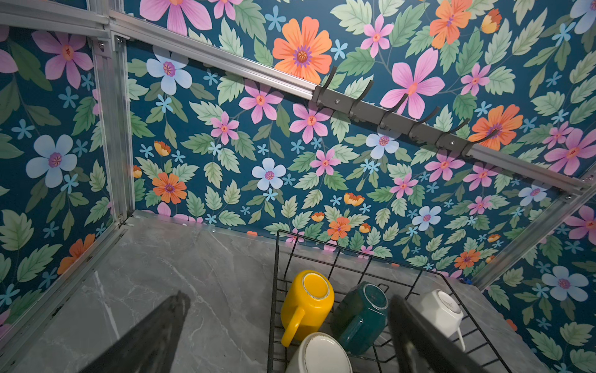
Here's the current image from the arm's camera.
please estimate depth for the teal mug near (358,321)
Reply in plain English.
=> Maybe 36.0 centimetres.
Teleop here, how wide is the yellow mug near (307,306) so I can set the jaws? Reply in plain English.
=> roughly 7.7 centimetres
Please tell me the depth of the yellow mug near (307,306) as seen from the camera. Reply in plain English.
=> The camera is 35.1 centimetres from the yellow mug near (307,306).
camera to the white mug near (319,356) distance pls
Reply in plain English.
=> 30.1 centimetres, roughly.
